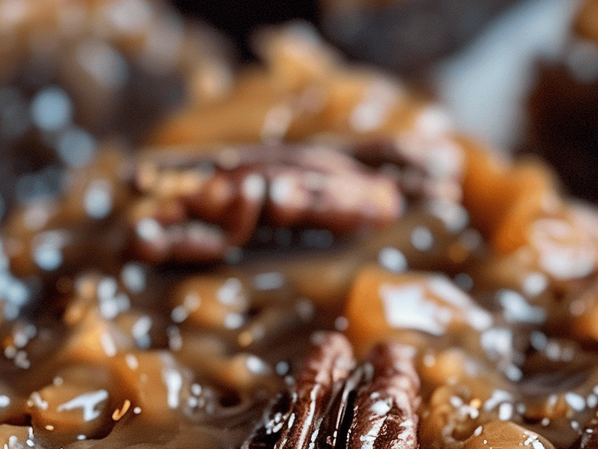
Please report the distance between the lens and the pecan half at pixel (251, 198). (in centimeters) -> Approx. 23.4 cm.
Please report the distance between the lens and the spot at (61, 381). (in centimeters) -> Approx. 21.5 cm.
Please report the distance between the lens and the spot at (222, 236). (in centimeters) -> Approx. 23.3 cm.
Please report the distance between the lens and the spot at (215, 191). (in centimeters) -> Approx. 23.5 cm.
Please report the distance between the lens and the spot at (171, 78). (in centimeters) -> Approx. 30.3 cm.
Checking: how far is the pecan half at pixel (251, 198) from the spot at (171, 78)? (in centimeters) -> Approx. 7.6 cm.
